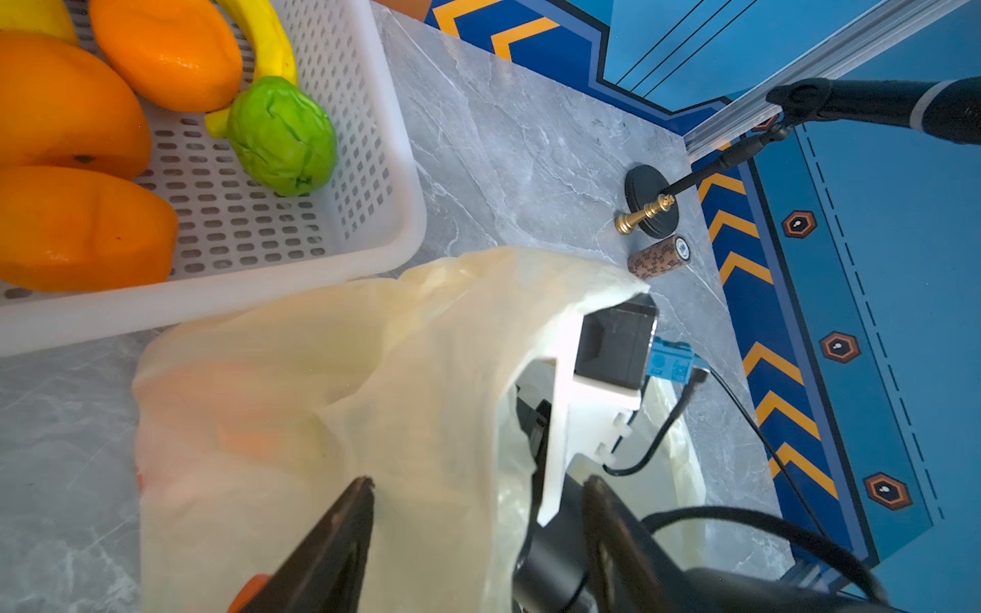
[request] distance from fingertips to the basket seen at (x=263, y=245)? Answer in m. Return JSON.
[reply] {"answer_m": 0.252}
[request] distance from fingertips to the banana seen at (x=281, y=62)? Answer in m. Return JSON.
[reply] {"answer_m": 0.323}
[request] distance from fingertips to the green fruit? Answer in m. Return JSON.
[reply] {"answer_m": 0.238}
